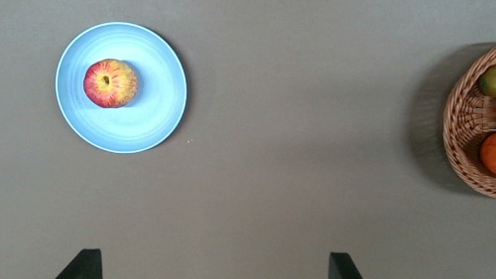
Q1. Hit the apple sideways toward the nearest side edge of the frame. Which way is that, left or right?
A1. left

Q2. Which would need a bigger patch of clear table to be put down, the apple or the blue plate at (134, 127)?
A2. the blue plate

Q3. Centered and lined up on top of the blue plate at (134, 127), would the apple extend past both ends of it?
A3. no

Q4. Suppose the lens faces south horizontally: is the blue plate at (134, 127) more to the west or east of the image centre?
A4. east

